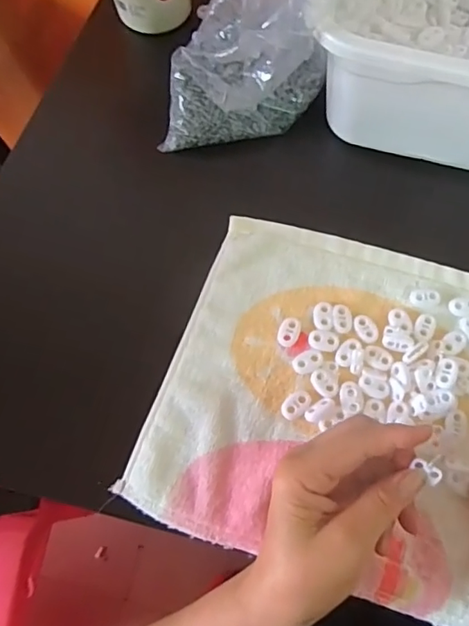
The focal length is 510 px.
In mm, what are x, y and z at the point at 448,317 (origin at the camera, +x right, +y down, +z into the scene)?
(161, 4, 365)

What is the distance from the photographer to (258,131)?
0.439m

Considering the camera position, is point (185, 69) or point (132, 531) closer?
point (185, 69)

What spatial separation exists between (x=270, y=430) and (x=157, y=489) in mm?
82

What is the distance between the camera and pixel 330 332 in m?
0.369

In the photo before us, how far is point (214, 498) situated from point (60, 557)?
2.708 ft

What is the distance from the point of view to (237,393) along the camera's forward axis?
1.199 feet

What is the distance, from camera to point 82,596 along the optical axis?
1.041m

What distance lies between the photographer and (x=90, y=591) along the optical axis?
1.047 metres

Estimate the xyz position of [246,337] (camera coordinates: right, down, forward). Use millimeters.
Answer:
(11, 18, 379)

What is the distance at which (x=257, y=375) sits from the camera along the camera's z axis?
36.9 centimetres

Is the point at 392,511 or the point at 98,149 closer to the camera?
the point at 392,511

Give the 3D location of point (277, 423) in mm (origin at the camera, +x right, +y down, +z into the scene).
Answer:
(31, 76, 355)

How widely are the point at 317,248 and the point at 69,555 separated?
89.6cm

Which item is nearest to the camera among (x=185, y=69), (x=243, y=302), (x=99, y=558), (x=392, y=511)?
(x=392, y=511)

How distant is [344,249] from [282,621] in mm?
252

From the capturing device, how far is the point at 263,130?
0.439 metres

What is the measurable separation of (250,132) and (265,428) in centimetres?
24.9

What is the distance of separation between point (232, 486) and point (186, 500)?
3.1 centimetres

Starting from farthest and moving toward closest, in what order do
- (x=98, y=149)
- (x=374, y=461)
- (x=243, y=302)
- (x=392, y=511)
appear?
(x=98, y=149) > (x=243, y=302) > (x=374, y=461) > (x=392, y=511)

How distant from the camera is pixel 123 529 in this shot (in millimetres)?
1083

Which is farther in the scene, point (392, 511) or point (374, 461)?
point (374, 461)

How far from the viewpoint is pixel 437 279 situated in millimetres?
382
